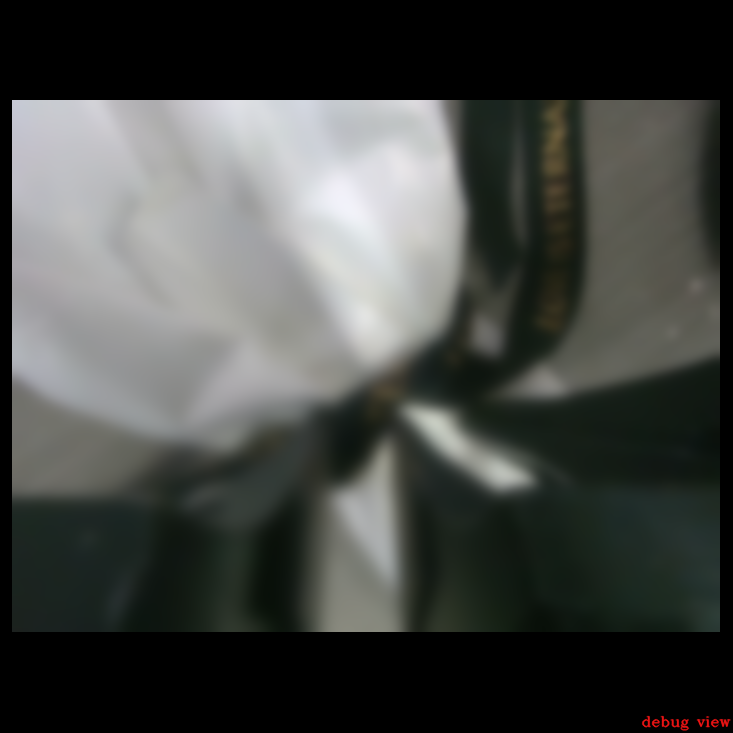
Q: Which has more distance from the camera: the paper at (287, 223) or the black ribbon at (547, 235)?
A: black ribbon
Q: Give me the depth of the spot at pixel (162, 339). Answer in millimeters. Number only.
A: 132
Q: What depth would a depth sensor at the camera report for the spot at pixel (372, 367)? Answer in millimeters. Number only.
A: 143
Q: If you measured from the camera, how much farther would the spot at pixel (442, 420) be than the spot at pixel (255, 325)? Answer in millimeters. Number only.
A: 31
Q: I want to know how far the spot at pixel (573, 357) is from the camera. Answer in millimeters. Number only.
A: 226
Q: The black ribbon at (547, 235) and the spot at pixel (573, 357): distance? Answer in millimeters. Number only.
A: 64
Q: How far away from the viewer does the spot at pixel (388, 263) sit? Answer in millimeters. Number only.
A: 133
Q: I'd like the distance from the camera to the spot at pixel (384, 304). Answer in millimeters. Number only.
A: 137
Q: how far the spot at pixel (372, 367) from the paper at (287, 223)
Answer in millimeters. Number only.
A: 49
